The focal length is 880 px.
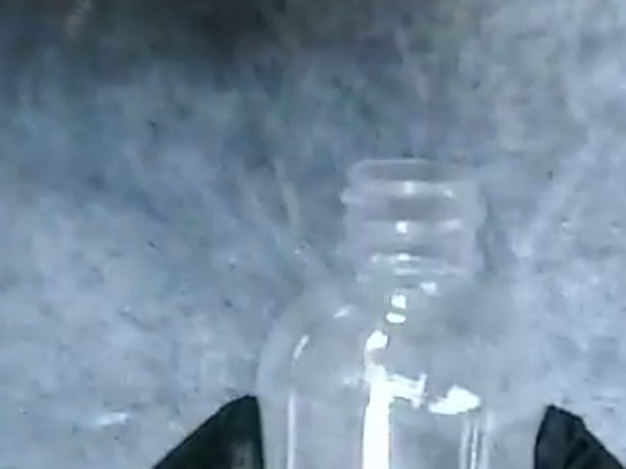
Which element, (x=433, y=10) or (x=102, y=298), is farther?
(x=102, y=298)

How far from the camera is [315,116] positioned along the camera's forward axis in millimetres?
115

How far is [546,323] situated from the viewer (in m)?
0.12

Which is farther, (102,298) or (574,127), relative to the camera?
(102,298)

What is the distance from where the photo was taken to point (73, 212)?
12.6 centimetres

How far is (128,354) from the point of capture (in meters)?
0.13

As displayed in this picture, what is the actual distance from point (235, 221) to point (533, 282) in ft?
0.14

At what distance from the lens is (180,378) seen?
13.4 cm

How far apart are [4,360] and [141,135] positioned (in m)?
0.04

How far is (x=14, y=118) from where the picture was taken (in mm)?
123

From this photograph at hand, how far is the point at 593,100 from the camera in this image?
10.9 centimetres

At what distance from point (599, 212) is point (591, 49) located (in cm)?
2.1

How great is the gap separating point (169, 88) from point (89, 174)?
0.02 m

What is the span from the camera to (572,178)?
11.3 centimetres

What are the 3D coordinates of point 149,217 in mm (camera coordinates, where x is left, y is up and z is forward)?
(22, 2, 125)

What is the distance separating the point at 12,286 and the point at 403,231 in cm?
5.7

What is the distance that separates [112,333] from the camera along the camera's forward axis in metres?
0.13

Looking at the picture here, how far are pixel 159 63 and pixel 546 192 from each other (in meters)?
0.05

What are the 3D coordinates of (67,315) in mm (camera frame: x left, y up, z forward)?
(35, -12, 133)

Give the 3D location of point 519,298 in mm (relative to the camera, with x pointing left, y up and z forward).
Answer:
(-28, -9, 118)
